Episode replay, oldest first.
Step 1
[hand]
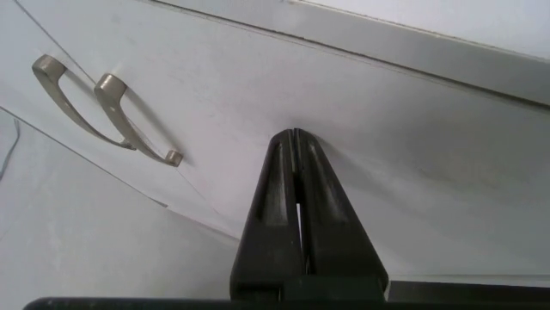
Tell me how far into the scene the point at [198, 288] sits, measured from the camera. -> 82.3 centimeters
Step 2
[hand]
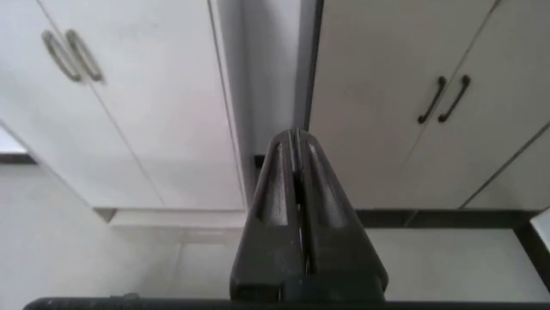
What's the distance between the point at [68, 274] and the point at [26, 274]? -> 14.0 centimeters
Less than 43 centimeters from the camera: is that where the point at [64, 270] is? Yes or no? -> no
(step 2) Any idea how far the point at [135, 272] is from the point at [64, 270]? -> 24.4 centimeters
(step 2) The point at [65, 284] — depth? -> 94.6 centimeters
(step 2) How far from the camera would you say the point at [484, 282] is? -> 101.9 centimeters
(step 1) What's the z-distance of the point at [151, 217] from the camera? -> 89.8 centimeters
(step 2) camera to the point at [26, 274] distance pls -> 95.7 centimeters
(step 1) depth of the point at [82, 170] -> 98.1 centimeters
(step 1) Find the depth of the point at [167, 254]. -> 85.7 centimeters
